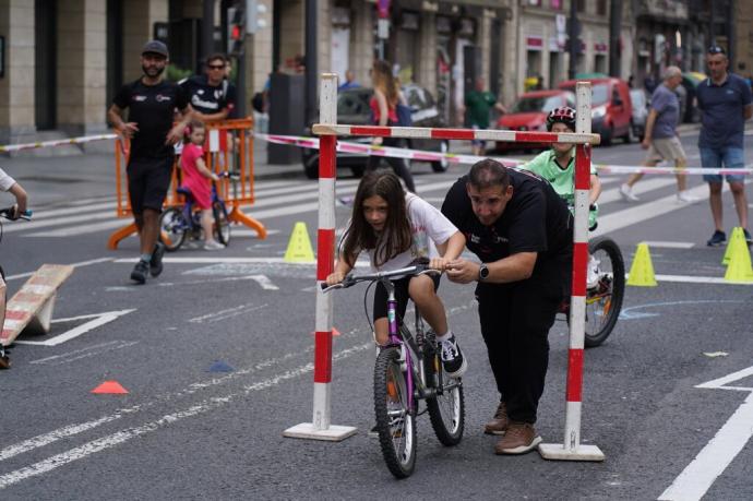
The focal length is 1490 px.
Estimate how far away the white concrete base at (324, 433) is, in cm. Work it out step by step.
Endpoints: (285, 430), (354, 434)
Actual span ≈ 31.2 cm
Span in the image = √((354 − 285)² + (434 − 430)²) = 69 px
Distance = focal length × actual span ÷ span in the image = 1490 × 31.2 ÷ 69 = 673.7 cm
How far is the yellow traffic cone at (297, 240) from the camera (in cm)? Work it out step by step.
Endpoints: (299, 221), (299, 263)
Actual span ≈ 37.4 cm
Span in the image = 263 − 221 = 42 px
Distance = focal length × actual span ÷ span in the image = 1490 × 37.4 ÷ 42 = 1326.8 cm
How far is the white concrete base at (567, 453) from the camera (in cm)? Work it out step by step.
Endpoints: (538, 452), (604, 454)
Actual span ≈ 28.4 cm
Span in the image = √((604 − 538)² + (454 − 452)²) = 66 px
Distance = focal length × actual span ÷ span in the image = 1490 × 28.4 ÷ 66 = 641.2 cm
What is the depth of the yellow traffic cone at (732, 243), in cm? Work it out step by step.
Endpoints: (739, 227), (726, 265)
Actual span ≈ 33.4 cm
Span in the image = √((739 − 726)² + (265 − 227)²) = 40 px
Distance = focal length × actual span ÷ span in the image = 1490 × 33.4 ÷ 40 = 1244.2 cm
